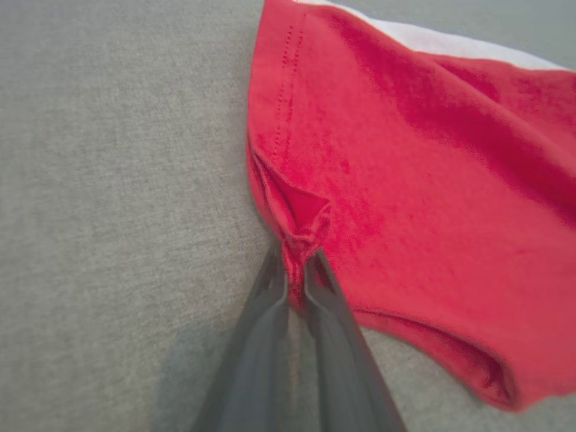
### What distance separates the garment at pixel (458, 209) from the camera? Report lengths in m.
0.117 m.

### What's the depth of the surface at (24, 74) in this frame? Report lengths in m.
0.117 m.

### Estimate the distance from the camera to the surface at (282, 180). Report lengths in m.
0.102 m.

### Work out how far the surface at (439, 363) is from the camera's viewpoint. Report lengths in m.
0.093 m.

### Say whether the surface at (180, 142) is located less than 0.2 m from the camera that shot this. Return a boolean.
True

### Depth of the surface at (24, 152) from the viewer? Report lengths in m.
0.099 m.

